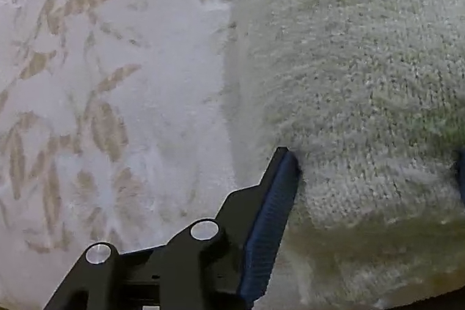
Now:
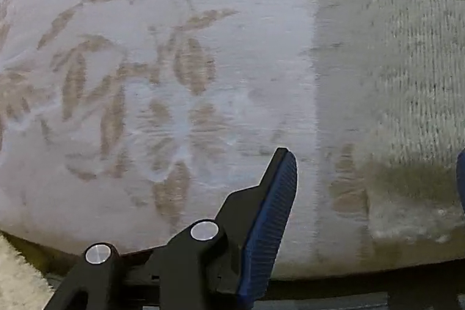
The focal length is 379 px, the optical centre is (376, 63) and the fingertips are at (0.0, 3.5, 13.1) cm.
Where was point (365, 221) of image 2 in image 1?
[295, 284]
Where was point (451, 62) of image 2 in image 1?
[338, 91]
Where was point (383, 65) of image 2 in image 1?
[266, 110]
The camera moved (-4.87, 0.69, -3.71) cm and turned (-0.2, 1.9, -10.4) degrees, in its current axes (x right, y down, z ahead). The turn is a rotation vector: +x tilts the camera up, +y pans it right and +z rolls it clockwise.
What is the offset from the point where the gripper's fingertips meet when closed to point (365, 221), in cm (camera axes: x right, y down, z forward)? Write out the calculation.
In image 1: (295, 284)
Lens distortion: too large to triangulate
Estimated depth ~ 18.5 cm
Right of the camera ~ -0.6 cm
Down from the camera ~ 8.2 cm
Offset = (right, down, depth) - fingertips = (-0.6, 8.2, 18.5) - (0.0, 3.5, 13.1) = (-0.6, 4.7, 5.4) cm
Between the fingers? no
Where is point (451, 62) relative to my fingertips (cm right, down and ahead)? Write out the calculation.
In image 1: (338, 91)
Lens distortion: small
Without the rotation = (338, 91) rotated by (0.2, -1.9, 10.4) degrees = (321, 81)
Shift in x = 321 - 451 = -130 px
Pixels from centre = 321 - 376 = -55 px
Depth = (focal length * move right - pixels from centre * move ahead) / shift = (379 * (-4.87) - (-55) * (-3.71)) / (-130) = (-1845.73 - 204.05) / (-130) = -2049.78 / (-130) = 15.8 cm
Right of the camera = (x - centre x) * depth / focal length = (451 - 376) * 15.8 / 379 = 3.1 cm
Down from the camera = (y - centre y) * depth / focal length = (62 - 63) * 15.8 / 379 = 0.0 cm
Offset = (right, down, depth) - fingertips = (3.1, 0.0, 15.8) - (0.0, 3.5, 13.1) = (3.1, -3.5, 2.7) cm
Between the fingers? no
